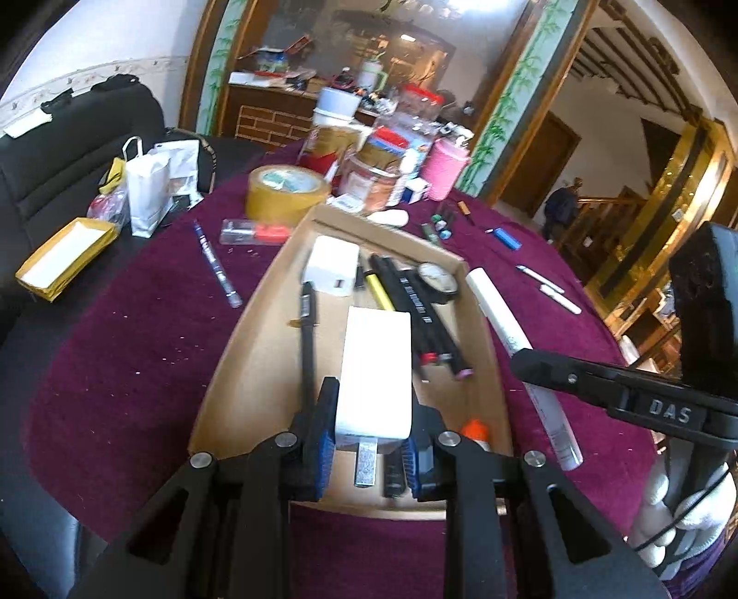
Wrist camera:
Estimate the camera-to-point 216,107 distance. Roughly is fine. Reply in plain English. Point 216,107 has a depth from the camera of 101 cm.
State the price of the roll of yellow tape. Can't tell from the photo.
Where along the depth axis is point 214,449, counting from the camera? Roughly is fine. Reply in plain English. Along the camera's viewing axis, point 214,449 is 14 cm out.
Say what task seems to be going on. Picking up or placing a white object at a tray.
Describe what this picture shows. A black gripper holds a white block-shaped object with a metal tip over a tan tray of markers and other small items, on a table with a dark purple cloth crowded with jars, tape and pens in a room with a black sofa.
